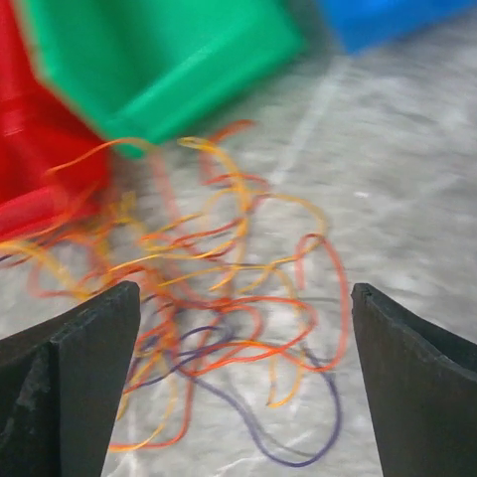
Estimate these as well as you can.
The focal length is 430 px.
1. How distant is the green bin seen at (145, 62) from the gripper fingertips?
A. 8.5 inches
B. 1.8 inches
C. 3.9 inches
A.
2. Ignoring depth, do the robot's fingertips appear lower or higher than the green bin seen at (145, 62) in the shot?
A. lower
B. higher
A.
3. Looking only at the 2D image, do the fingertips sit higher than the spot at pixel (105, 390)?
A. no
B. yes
B.
